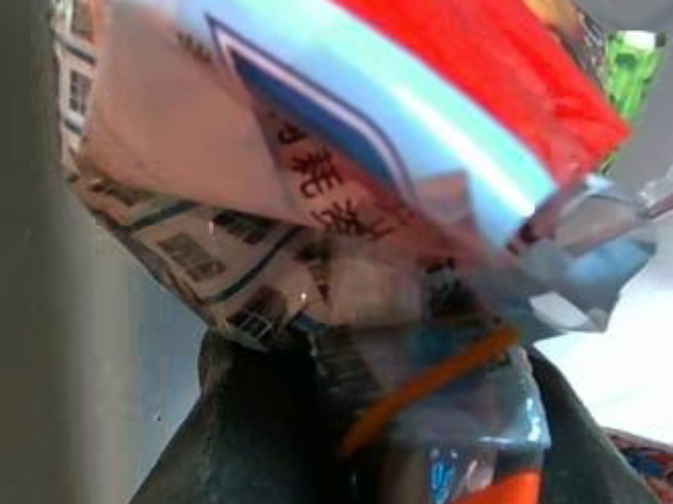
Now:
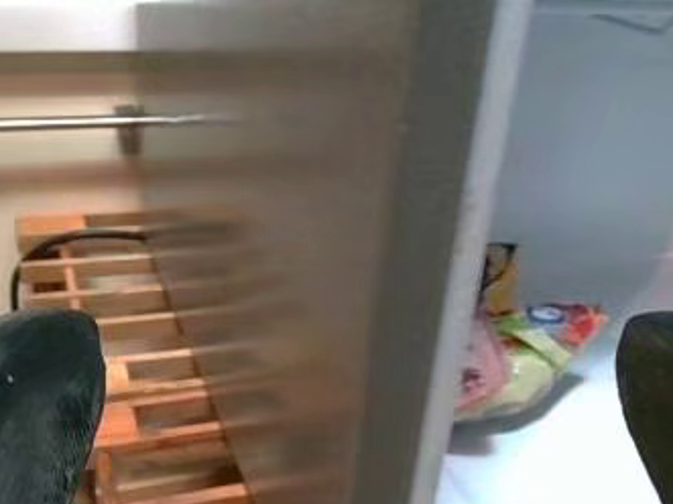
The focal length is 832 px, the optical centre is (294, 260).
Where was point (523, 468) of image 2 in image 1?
hidden
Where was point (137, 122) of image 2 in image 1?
out of view
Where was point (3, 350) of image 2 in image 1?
on the gripper
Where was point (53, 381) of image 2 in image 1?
on the gripper
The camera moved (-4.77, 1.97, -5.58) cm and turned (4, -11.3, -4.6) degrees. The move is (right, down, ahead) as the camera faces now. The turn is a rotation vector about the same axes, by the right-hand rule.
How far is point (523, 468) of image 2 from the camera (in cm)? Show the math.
In image 1: hidden, so can't triangulate
Depth: about 35.7 cm
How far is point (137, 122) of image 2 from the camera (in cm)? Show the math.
In image 1: out of view, so can't triangulate
Depth: about 60.0 cm
